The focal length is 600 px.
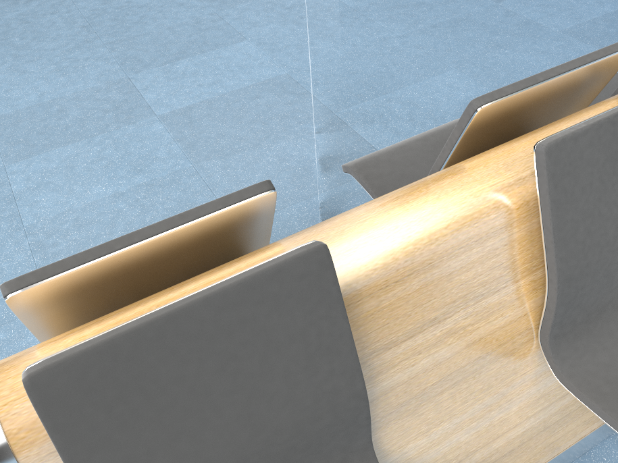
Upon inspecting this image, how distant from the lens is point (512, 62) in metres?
3.16

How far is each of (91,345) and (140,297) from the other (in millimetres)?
350

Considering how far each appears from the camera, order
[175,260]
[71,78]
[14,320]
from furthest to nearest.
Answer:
[71,78] → [14,320] → [175,260]

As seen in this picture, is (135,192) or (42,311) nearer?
(42,311)

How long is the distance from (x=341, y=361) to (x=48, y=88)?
2862 millimetres

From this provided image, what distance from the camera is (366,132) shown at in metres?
2.77

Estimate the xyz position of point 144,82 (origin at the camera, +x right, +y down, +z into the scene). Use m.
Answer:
(-0.90, -0.81, 3.25)

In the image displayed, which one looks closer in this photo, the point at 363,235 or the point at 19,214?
the point at 363,235

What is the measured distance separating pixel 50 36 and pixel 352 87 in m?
2.03

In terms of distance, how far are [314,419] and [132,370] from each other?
344 mm

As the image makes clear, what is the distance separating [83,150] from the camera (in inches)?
111

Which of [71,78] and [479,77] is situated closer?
[479,77]

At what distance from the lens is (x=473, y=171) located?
4.12 ft

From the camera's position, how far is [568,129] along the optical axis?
3.85 ft

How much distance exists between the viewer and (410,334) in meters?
1.20

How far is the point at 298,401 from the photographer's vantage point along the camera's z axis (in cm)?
103

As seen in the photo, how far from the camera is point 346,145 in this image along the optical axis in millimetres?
2707

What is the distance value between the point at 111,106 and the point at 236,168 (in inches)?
35.8

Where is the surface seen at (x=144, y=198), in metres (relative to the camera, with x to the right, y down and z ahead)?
(-0.69, -0.14, 2.52)

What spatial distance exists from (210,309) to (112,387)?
7.1 inches

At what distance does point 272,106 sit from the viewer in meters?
2.99

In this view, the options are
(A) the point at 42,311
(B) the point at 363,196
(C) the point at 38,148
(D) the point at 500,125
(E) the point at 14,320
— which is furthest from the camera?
(C) the point at 38,148

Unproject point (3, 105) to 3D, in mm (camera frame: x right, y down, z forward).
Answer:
(-1614, -666, 3165)
